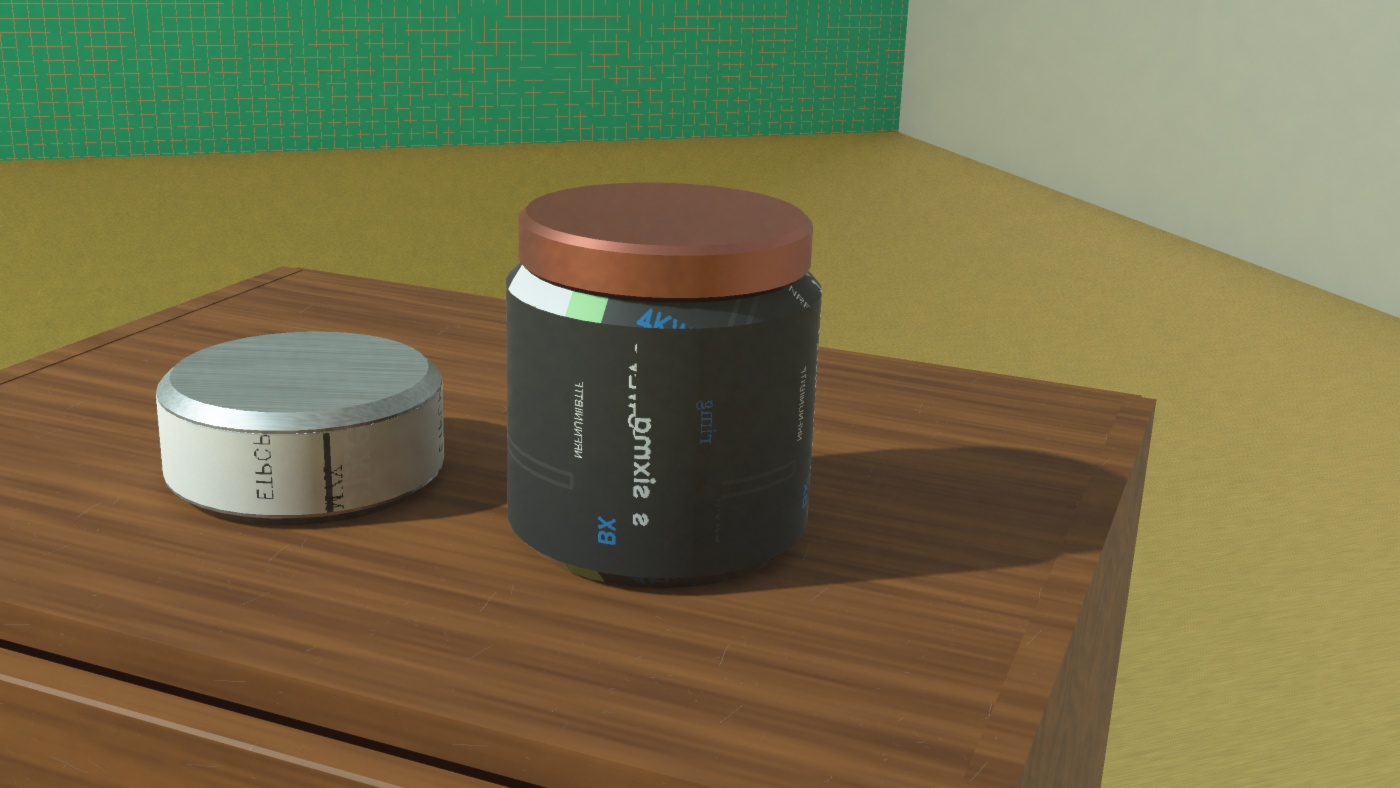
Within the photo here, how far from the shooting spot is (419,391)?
0.457m

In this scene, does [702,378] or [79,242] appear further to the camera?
[79,242]

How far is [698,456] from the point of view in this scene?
396mm

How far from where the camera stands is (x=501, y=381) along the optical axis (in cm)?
56.9

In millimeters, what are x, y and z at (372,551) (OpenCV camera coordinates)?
(-92, 44, 429)

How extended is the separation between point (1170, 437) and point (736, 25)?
207.8 cm

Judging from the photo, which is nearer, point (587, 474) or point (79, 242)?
point (587, 474)

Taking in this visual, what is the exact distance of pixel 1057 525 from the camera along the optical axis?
462 millimetres

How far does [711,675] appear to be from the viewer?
1.217ft

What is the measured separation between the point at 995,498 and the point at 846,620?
0.330ft

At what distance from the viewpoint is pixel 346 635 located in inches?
15.09

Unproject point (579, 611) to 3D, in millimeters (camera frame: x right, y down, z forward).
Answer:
(-32, 57, 400)

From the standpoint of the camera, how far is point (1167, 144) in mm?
2920

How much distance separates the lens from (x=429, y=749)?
0.354 metres

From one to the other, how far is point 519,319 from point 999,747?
0.539 ft

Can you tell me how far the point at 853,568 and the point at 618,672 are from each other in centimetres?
8.8

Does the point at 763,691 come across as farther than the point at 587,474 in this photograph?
No

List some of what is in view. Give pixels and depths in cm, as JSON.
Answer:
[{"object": "can", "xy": [301, 427], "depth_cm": 43.1}]
